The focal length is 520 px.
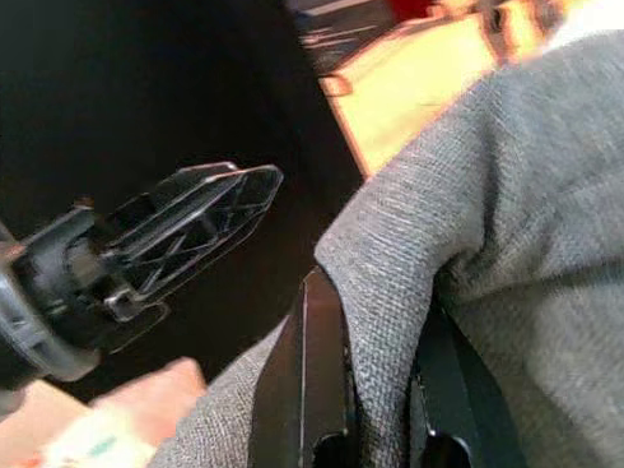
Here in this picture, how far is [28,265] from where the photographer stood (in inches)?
5.96

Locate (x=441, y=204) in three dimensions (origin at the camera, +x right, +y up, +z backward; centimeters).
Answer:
(2.0, 0.5, -8.1)

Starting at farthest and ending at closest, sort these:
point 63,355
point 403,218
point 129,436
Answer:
point 129,436
point 63,355
point 403,218

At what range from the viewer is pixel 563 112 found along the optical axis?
8.5cm

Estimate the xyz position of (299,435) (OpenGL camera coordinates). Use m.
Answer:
(-0.002, -0.025, -0.067)

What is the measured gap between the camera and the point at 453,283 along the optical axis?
0.09 meters

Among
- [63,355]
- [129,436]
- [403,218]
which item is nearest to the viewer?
[403,218]

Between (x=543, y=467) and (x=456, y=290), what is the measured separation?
0.119 feet

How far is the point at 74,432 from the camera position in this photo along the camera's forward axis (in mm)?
580

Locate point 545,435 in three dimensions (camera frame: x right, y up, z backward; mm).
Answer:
(42, -36, -96)

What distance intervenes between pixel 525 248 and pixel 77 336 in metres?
0.14

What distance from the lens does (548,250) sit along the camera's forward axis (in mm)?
87

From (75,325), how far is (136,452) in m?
0.43

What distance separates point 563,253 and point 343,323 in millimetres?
40

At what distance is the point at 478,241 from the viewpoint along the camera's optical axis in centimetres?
8.4

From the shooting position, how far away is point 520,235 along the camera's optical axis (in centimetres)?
8.6

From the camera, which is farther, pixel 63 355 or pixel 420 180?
pixel 63 355

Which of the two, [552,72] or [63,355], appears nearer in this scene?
[552,72]

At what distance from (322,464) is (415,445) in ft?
0.04

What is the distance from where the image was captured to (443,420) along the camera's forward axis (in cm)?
6.8

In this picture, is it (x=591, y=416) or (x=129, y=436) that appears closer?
(x=591, y=416)

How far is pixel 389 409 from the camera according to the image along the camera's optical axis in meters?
0.07

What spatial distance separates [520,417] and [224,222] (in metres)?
0.09
